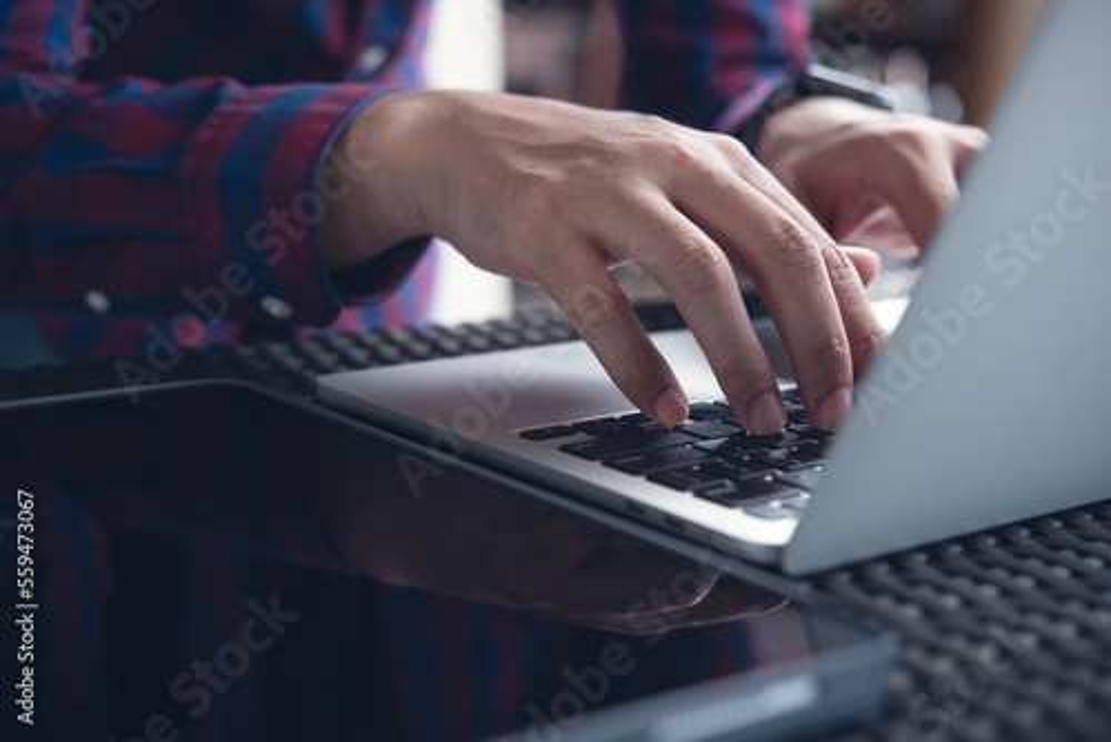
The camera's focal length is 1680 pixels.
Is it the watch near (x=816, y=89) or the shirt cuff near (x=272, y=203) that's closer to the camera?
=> the shirt cuff
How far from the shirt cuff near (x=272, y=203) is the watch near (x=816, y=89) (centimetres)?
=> 31.7 centimetres
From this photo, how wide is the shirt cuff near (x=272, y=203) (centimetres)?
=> 8.2 centimetres
